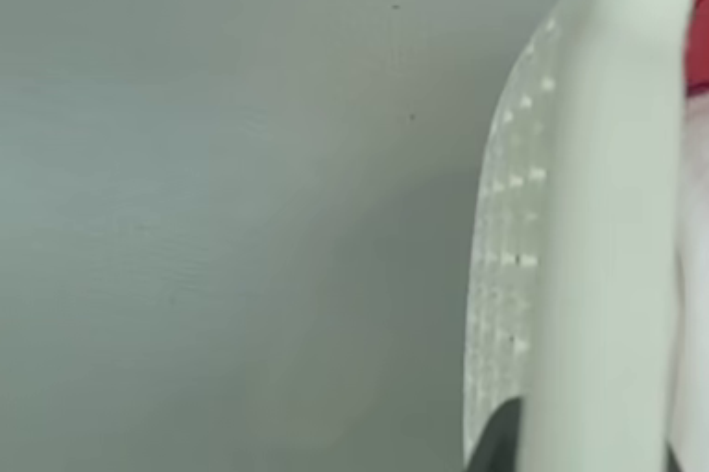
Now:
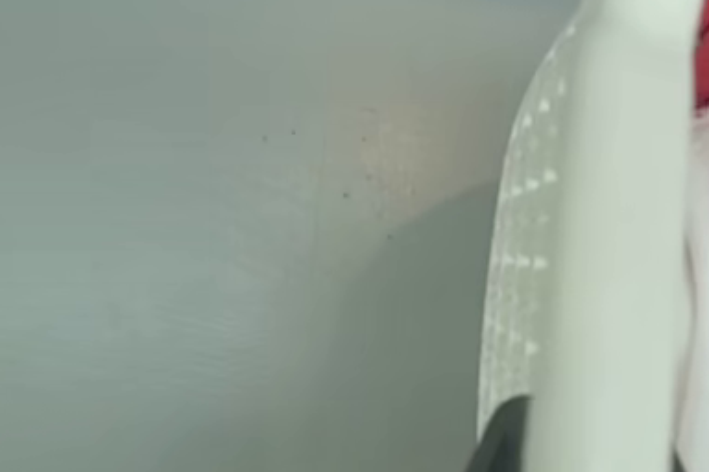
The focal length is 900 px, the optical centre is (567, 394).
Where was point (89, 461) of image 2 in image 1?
out of view
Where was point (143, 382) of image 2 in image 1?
out of view
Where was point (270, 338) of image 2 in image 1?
out of view
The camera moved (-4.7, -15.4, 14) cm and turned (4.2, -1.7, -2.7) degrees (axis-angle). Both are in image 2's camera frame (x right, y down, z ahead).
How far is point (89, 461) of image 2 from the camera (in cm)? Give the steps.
Match in image 1: out of view, so can't triangulate
Depth ≈ 19.9 cm
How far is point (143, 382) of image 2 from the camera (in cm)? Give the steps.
Match in image 1: out of view, so can't triangulate
Depth ≈ 20.1 cm
